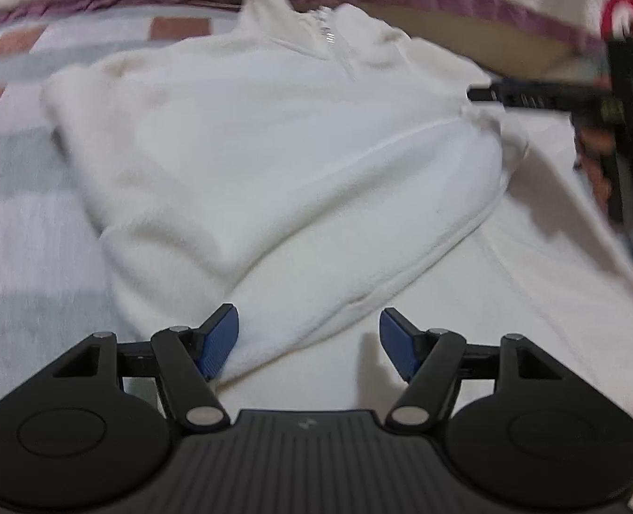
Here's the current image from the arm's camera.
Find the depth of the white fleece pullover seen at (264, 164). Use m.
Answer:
I'd say 0.213m.
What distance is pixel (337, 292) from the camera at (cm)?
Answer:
The depth is 18.9cm.
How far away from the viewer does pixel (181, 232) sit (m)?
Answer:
It's 0.159m away.
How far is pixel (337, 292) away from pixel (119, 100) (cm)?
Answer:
About 18.5cm.
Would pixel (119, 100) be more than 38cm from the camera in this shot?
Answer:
no
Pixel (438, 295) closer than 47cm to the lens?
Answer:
yes
